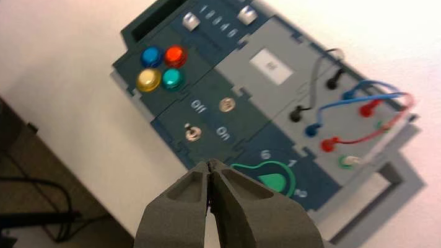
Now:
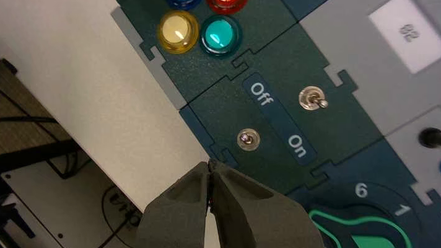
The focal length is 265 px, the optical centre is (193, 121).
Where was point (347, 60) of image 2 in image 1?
[243, 82]
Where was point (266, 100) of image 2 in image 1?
[201, 109]
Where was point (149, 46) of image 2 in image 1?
[132, 88]
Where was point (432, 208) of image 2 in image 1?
[308, 158]
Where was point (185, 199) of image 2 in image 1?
on the gripper
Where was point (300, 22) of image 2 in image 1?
[214, 67]
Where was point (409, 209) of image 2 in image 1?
[295, 161]
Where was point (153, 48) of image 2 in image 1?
[135, 89]
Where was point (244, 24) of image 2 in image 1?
[185, 71]
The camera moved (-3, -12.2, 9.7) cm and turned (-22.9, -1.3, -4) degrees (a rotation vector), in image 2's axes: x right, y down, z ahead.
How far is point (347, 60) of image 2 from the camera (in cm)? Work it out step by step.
In image 1: (243, 82)
Lens distortion: small
With the camera's turn undone = (243, 82) rotated by (22.9, 1.3, 4) degrees = (265, -36)
Parallax in y = -36 - 60 = -96 px
Pixels from centre = -36 - 121 = -157 px
Depth = (focal length * move down - pixels from centre * move ahead) / parallax = (265 * (-12.2) - (-157) * 9.7) / (-96) = (-3233 - (-1522.9)) / (-96) = -1710.1 / (-96) = 17.8 cm
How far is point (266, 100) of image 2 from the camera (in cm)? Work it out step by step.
In image 1: (201, 109)
Lens distortion: small
With the camera's turn undone = (201, 109) rotated by (22.9, 1.3, 4) degrees = (213, -4)
Parallax in y = -4 - 100 = -104 px
Pixels from centre = -4 - 121 = -125 px
Depth = (focal length * move down - pixels from centre * move ahead) / parallax = (265 * (-12.2) - (-125) * 9.7) / (-104) = (-3233 - (-1212.5)) / (-104) = -2020.5 / (-104) = 19.4 cm
